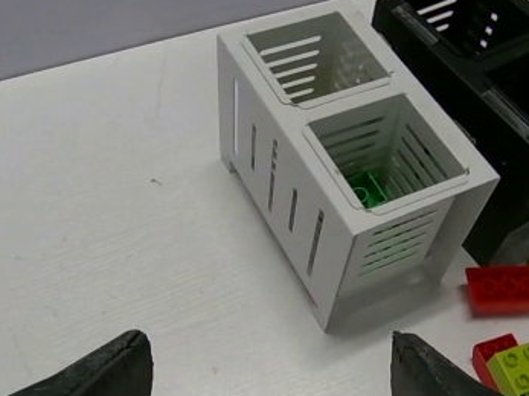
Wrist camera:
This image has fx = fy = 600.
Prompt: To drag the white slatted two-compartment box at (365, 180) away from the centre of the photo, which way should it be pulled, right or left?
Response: Right.

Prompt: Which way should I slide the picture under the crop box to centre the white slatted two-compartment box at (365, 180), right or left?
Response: Left.

